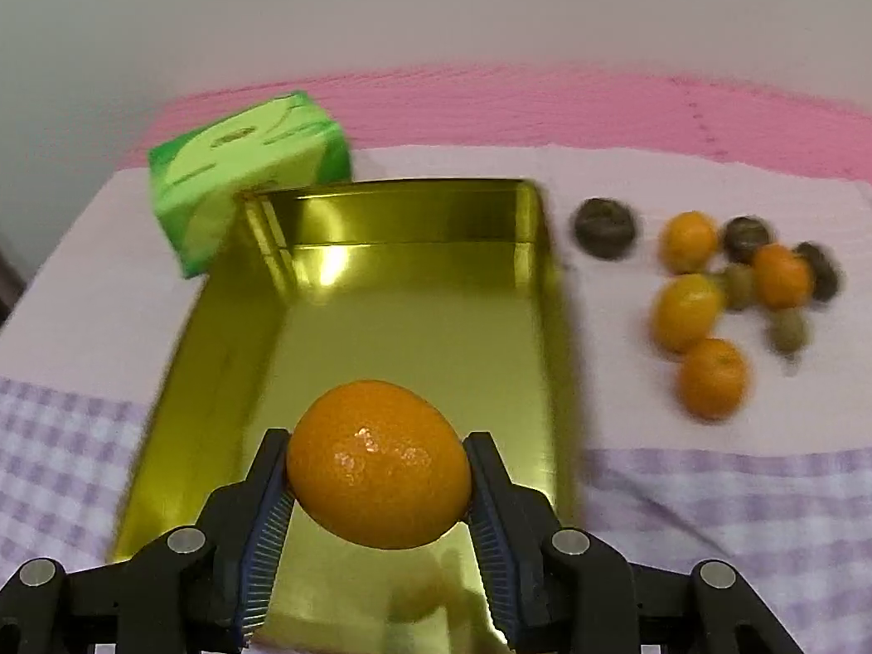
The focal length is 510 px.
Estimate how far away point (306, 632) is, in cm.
18.5
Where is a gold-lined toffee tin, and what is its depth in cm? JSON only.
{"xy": [528, 281], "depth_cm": 28.5}
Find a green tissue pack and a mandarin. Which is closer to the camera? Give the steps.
Green tissue pack: pixel (250, 169), depth ≈ 30.5 cm
Mandarin: pixel (379, 465), depth ≈ 9.6 cm
Depths: 9.6 < 30.5
Closer to the camera: mandarin
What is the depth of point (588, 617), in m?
0.06
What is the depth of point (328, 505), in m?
0.10
